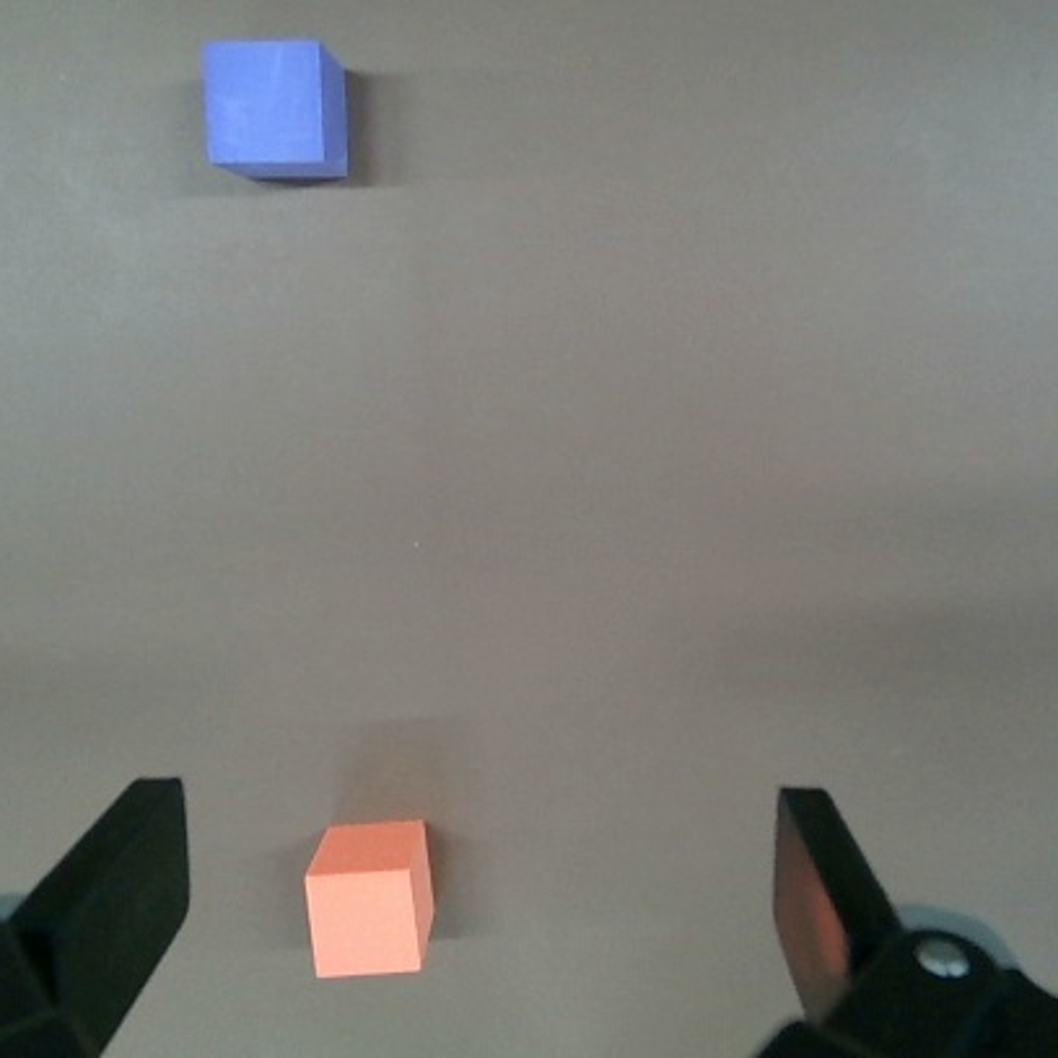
What's the camera's distance to the purple block at (270, 105) in inches? Roughly is fine. Answer in JSON.
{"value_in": 20}
Jaw opening for the orange block at (372, 898) in inches? Roughly is fine. Answer in JSON.
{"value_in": 3}
What's the depth to the orange block at (372, 898) in inches? Roughly is fine. Answer in JSON.
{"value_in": 22}
